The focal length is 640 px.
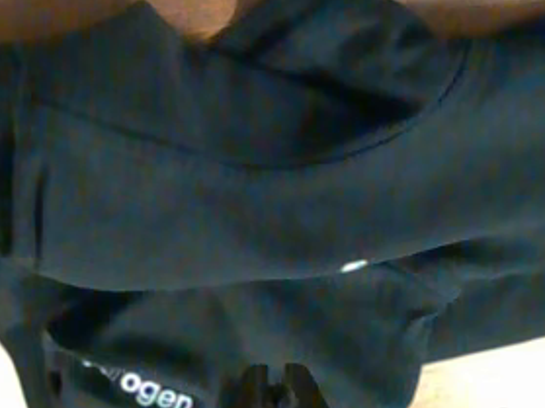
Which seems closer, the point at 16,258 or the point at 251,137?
the point at 16,258

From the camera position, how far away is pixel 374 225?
23.0 cm

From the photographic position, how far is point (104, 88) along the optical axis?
0.201 meters

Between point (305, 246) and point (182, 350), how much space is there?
0.207ft

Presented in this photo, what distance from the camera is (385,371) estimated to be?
0.255 m

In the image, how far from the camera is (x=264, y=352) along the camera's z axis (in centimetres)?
25.3

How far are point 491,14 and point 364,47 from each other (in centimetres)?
6.0

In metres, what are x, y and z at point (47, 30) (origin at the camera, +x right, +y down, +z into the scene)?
(-0.085, -0.066, 0.239)

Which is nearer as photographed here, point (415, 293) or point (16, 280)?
point (16, 280)

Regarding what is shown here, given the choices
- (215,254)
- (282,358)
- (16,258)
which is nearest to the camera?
(16,258)

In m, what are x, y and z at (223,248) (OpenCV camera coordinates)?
(-0.016, 0.015, 0.212)

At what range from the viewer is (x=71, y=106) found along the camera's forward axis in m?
0.193

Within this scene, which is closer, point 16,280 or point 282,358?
point 16,280

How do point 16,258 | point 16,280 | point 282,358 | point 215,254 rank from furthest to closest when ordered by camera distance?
point 282,358 → point 16,280 → point 215,254 → point 16,258

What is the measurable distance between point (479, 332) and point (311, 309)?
90mm

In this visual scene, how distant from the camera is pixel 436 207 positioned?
0.775 feet

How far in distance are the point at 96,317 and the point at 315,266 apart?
0.080 m

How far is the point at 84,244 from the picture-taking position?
0.636ft

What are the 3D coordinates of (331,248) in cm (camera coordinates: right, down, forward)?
(2.1, 1.6, 22.6)

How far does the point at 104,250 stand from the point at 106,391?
6.6 centimetres

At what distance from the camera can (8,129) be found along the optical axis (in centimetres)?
21.9

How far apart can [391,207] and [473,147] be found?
39 mm

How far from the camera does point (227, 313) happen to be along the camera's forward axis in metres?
0.246
